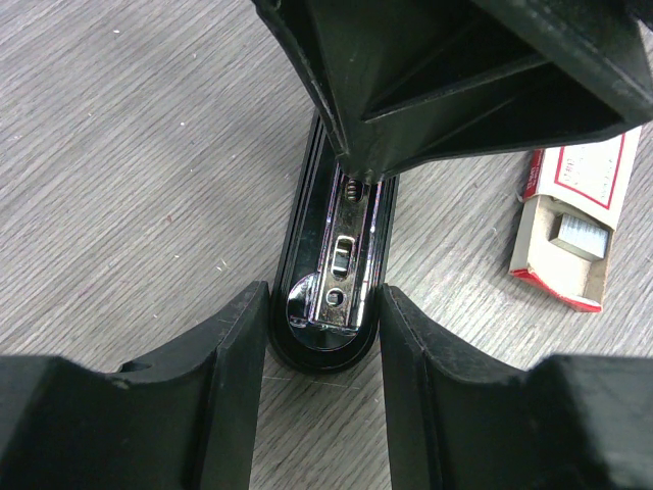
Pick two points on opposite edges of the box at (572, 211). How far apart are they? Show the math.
Physical span ≈ 3.7 cm
Edge pixels: (524, 201), (617, 221)
Span in the image = √((617 - 524)² + (221 - 201)²) = 95 px
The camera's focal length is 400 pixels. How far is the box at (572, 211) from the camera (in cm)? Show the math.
Depth = focal length · physical span / span in the image = 400 · 3.7 / 95 = 15.6 cm
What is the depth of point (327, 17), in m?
0.07
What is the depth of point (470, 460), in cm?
6.0
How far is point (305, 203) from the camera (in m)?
0.15
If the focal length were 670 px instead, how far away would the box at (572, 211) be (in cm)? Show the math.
Depth = focal length · physical span / span in the image = 670 · 3.7 / 95 = 26.1 cm
